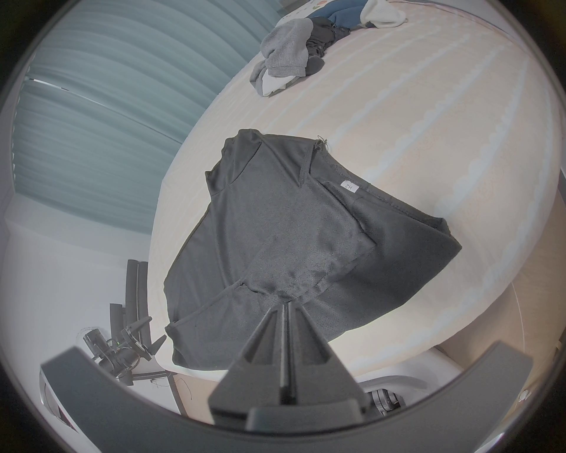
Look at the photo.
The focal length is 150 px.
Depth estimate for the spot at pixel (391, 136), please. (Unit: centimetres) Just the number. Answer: 13.6
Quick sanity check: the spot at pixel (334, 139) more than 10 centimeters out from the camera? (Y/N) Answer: Y
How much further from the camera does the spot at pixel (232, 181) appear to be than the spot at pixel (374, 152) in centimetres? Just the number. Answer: 14.8
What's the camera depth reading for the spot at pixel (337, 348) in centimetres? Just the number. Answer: 11.6
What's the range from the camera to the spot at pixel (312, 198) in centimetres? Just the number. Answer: 17.3
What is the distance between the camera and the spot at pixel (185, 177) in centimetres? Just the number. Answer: 59.0
